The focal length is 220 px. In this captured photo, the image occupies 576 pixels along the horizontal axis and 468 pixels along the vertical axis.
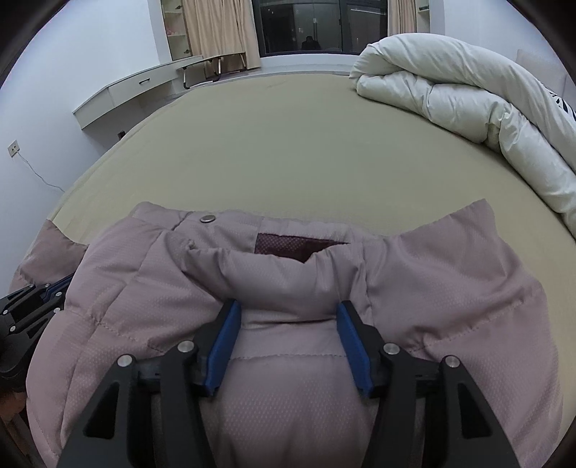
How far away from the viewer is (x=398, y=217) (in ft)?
0.691

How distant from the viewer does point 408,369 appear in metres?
0.062

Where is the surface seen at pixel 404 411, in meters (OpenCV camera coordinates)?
(0.034, 0.047, 0.045)

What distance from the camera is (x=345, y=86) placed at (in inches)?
25.85

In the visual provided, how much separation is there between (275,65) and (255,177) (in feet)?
9.288

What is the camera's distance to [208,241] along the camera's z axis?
0.481 feet

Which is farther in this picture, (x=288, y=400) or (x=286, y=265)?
(x=286, y=265)

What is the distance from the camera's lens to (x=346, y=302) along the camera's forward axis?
114mm

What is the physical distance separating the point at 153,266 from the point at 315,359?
110mm

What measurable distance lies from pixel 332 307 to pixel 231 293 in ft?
0.192

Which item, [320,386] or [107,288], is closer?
[320,386]

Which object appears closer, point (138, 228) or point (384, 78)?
point (138, 228)

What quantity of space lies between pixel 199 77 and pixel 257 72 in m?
0.716

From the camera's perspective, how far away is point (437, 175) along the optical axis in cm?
25.6

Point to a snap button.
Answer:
[208,217]

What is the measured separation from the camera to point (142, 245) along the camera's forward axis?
0.134 metres

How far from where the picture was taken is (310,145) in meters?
0.325

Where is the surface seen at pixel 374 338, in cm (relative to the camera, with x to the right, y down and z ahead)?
(3.7, 3.8, 8.5)
